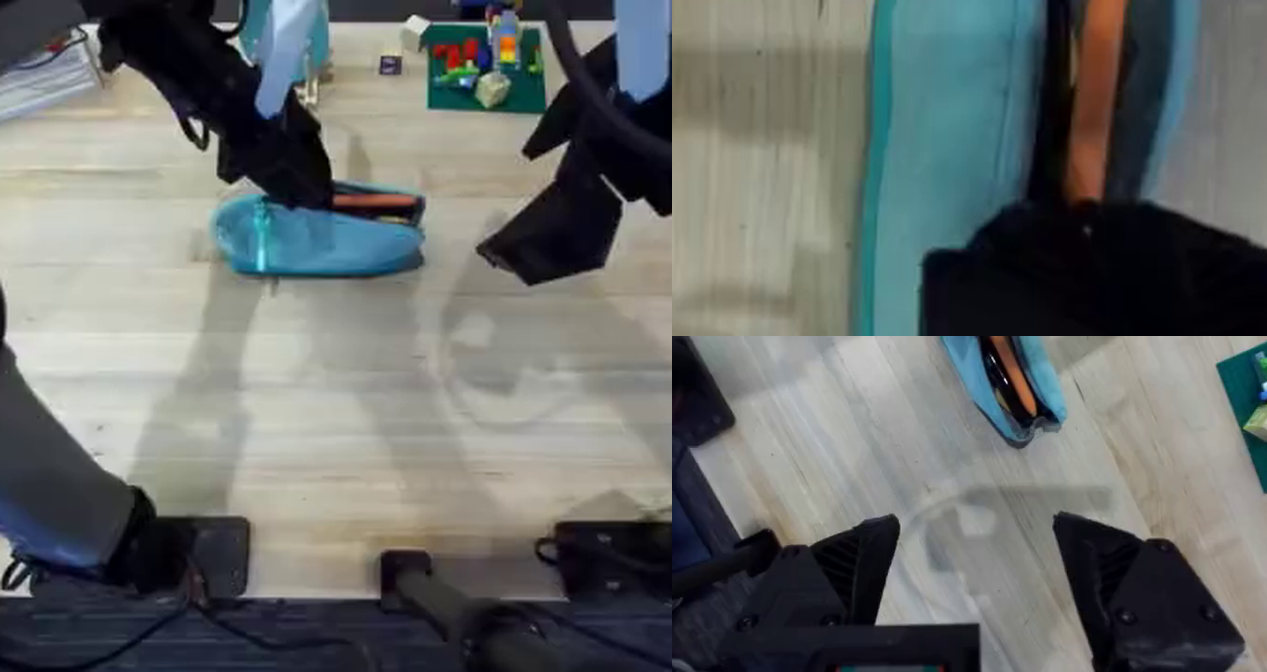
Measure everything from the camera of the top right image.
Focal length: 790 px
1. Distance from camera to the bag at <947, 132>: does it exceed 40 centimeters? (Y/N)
N.
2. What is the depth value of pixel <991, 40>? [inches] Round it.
It's about 9 inches away.
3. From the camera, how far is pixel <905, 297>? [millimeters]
That's 239 millimeters.
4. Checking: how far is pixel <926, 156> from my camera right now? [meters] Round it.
The camera is 0.23 meters from pixel <926, 156>.
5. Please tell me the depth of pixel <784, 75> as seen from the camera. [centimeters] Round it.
That's 29 centimeters.
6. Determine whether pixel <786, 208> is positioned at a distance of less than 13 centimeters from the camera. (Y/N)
N.
